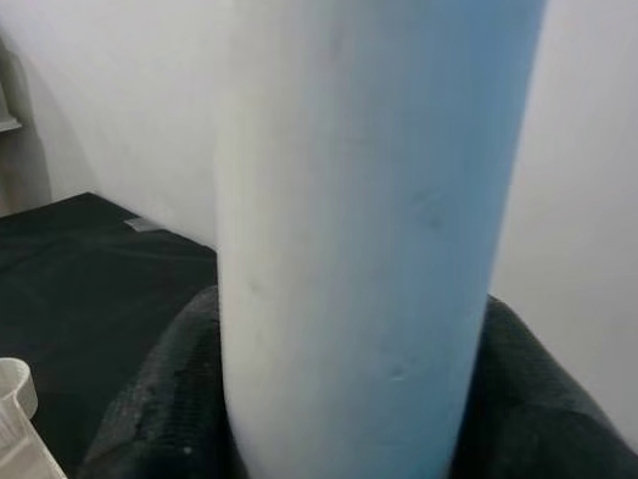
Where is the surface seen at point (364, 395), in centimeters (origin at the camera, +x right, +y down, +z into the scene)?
(0.5, 1.8, 5.6)

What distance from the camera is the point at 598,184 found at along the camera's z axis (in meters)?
0.385

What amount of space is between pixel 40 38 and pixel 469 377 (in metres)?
0.949

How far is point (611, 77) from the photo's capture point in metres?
0.360

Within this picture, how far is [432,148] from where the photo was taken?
0.053 metres

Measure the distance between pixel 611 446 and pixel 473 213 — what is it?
32 mm

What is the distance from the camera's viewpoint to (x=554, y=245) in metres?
0.415

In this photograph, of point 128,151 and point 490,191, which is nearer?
point 490,191

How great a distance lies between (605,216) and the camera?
38.8 cm

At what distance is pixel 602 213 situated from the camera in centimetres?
38.9

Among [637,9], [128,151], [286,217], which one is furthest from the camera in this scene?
[128,151]

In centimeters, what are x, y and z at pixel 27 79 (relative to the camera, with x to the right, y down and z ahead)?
(-51.8, -28.3, 85.7)

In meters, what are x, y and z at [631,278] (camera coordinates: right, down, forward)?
(0.236, 0.030, 0.391)

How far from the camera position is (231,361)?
6.1cm

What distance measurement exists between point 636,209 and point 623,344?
4.34 inches

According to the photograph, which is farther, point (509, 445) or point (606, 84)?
point (606, 84)

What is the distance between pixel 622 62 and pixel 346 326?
38.5 cm

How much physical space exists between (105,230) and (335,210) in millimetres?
774

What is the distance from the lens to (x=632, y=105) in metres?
0.358

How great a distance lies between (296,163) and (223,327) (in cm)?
2.3

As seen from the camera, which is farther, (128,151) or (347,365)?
(128,151)

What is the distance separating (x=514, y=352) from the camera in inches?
2.72

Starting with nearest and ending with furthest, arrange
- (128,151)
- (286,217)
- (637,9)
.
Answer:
(286,217)
(637,9)
(128,151)
